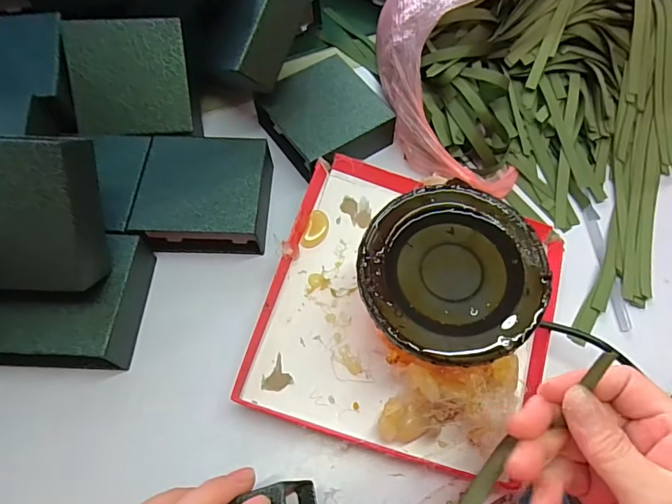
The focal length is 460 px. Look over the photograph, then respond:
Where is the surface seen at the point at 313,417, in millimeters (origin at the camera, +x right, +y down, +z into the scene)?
(-14, 112, 308)

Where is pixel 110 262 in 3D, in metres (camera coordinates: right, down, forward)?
(-0.154, 0.008, 0.333)

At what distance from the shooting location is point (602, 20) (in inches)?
16.63

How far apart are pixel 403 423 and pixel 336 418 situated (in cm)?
4.6

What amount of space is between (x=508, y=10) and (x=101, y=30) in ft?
1.160

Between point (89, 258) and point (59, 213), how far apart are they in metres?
0.035

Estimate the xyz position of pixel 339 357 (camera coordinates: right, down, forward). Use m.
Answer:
(0.004, 0.076, 0.327)

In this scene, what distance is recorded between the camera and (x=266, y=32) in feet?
1.206

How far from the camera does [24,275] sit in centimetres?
29.9

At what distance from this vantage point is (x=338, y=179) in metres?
0.380

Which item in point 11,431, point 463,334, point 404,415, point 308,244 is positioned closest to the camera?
point 463,334

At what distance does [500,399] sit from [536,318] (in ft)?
0.183

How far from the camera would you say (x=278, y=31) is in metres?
0.373

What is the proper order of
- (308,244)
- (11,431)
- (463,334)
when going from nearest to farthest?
(463,334) → (308,244) → (11,431)

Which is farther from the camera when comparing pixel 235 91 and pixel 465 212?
pixel 235 91

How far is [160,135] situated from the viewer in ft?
1.288

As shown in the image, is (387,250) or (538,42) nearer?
(387,250)

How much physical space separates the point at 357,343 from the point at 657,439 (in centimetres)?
18.9

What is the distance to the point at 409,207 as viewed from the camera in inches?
11.56

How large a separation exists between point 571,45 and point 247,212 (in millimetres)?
336

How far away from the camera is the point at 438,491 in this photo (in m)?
0.289

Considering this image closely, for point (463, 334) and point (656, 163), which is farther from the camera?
point (656, 163)

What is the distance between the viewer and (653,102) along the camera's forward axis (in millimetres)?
421
